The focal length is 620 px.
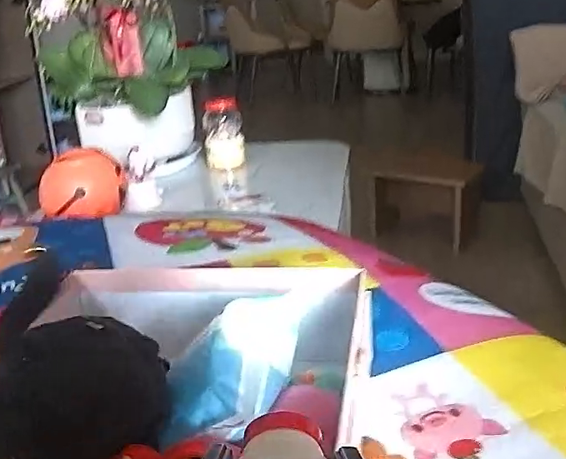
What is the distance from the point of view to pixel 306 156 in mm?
1317

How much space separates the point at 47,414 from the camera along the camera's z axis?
241 mm

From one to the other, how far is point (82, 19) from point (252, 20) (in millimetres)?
3099

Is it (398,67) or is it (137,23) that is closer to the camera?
(137,23)

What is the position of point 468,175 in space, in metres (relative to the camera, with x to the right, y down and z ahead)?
(0.527, -0.163, 1.719)

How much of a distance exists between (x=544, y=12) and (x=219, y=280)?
1839 mm

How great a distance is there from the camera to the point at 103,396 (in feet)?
0.833

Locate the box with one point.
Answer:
[355,334]

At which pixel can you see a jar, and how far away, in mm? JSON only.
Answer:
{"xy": [226, 142], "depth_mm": 1259}

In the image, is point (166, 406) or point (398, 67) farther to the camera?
point (398, 67)

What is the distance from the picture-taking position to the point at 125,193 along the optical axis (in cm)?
102.2

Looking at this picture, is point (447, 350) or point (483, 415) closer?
point (483, 415)

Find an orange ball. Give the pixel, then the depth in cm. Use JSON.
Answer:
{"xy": [82, 182], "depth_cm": 94.8}

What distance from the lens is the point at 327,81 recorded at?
4327 mm

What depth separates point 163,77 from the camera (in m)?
1.196

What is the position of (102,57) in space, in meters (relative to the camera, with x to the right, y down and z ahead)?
(-0.366, -0.361, 1.214)

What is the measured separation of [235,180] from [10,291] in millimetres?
721

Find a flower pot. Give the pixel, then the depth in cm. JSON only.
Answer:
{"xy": [130, 117], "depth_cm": 118.7}

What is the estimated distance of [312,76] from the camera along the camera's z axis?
172.03 inches

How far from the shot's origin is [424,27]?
156.06 inches

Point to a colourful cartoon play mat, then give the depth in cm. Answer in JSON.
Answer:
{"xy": [563, 417], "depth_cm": 30.8}

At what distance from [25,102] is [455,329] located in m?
2.752

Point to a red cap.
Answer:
[285, 425]
